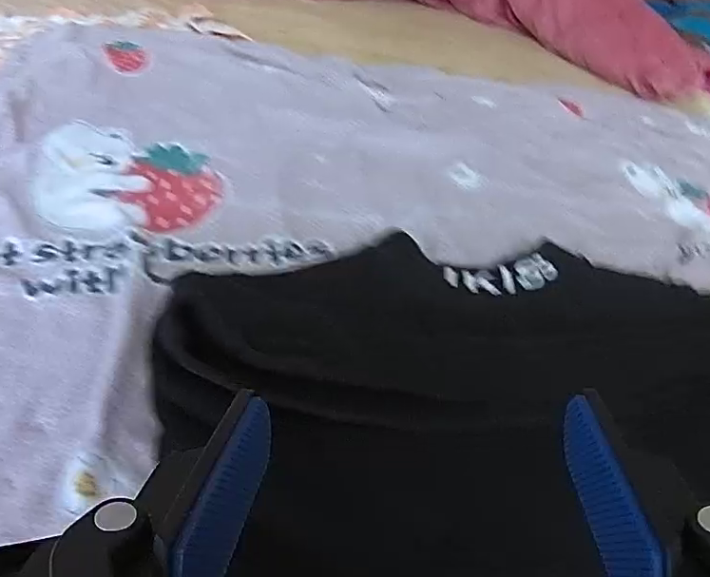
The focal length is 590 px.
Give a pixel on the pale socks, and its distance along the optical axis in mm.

not found

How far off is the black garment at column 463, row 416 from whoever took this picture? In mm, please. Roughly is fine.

276

